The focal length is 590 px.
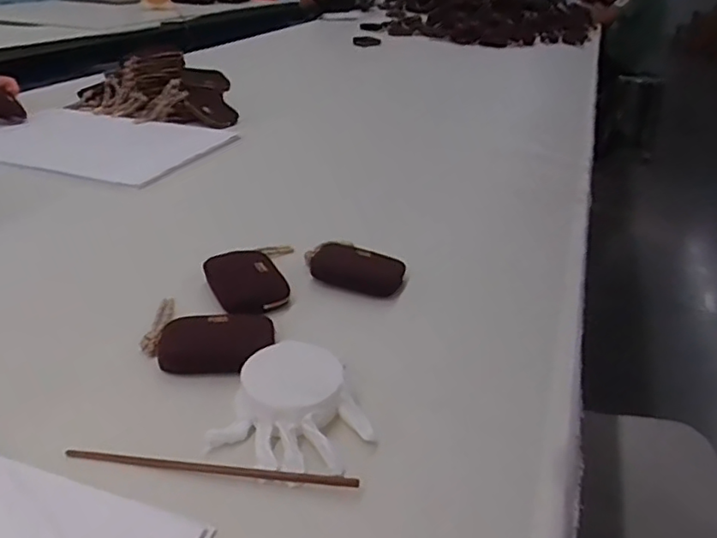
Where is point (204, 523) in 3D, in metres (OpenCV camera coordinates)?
(-0.116, 0.192, 0.448)

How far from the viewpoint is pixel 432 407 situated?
56.9 cm

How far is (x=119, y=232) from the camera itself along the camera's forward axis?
0.923 metres

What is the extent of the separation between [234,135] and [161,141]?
0.548 feet

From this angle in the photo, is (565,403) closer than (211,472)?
No

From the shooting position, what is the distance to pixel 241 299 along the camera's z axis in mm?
708

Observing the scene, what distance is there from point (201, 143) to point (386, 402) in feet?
3.007

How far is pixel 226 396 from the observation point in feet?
1.847

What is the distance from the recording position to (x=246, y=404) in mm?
549

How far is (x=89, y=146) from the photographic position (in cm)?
128.0

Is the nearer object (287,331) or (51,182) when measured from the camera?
(287,331)

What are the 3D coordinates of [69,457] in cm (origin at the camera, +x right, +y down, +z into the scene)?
(-24.4, 15.9, 50.1)

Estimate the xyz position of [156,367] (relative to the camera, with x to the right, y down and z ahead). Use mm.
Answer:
(-205, 101, 602)

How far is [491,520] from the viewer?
1.533 feet

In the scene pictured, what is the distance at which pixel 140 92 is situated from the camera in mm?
1497

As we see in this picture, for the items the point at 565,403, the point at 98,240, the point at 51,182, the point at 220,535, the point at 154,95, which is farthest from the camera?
the point at 154,95

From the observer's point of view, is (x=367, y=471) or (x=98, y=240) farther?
(x=98, y=240)

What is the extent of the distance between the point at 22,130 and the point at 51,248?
0.587 m

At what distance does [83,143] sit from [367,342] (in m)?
0.924

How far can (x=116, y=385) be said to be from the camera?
58.0cm

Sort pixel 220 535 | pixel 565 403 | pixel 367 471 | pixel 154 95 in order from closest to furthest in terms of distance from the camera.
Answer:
pixel 220 535 < pixel 367 471 < pixel 565 403 < pixel 154 95

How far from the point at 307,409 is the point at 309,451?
0.037m

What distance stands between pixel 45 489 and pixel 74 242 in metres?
0.505
